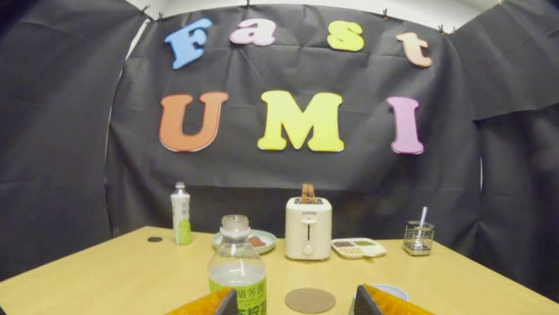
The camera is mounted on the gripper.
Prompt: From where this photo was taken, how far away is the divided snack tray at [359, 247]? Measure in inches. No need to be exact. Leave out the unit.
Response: 24

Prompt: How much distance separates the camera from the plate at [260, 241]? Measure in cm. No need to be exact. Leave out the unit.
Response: 70

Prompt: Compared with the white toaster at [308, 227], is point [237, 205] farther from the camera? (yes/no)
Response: yes

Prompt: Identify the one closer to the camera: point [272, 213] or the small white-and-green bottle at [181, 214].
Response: small white-and-green bottle at [181, 214]

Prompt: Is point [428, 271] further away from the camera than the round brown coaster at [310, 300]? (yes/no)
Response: yes

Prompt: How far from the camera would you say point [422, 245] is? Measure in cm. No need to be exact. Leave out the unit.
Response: 56

